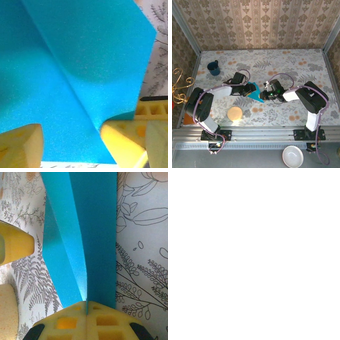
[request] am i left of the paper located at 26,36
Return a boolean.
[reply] False
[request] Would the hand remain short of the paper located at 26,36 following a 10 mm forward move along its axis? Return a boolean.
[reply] True
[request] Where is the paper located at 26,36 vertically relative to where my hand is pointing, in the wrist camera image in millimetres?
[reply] 37 mm up.
